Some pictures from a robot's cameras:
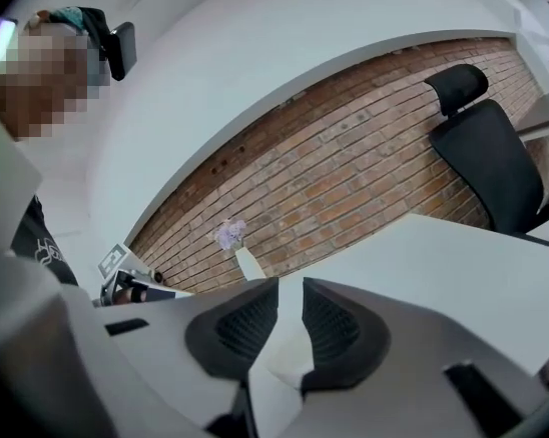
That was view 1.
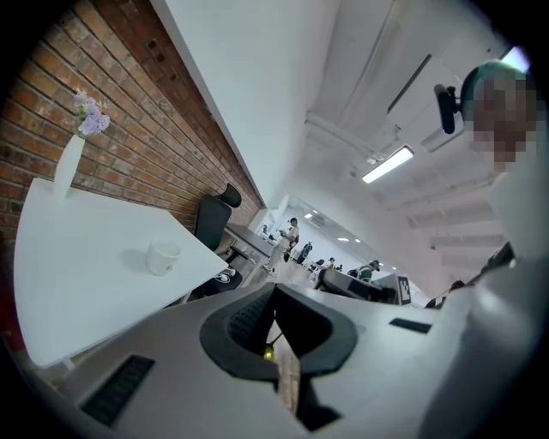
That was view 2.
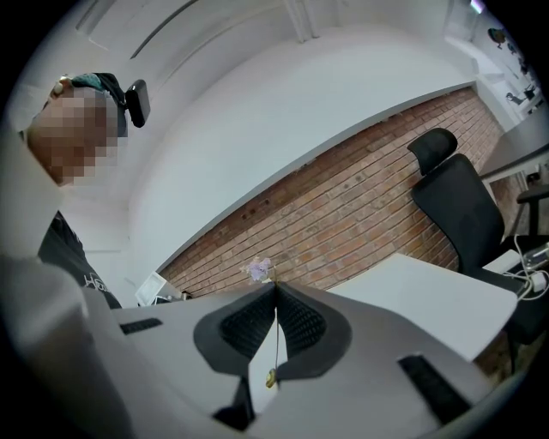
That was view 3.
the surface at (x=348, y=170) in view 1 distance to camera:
0.526 m
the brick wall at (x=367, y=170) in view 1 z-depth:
0.501 m
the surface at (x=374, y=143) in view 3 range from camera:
0.580 m
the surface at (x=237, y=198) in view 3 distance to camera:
0.702 m
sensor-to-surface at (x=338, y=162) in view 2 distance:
2.587 m
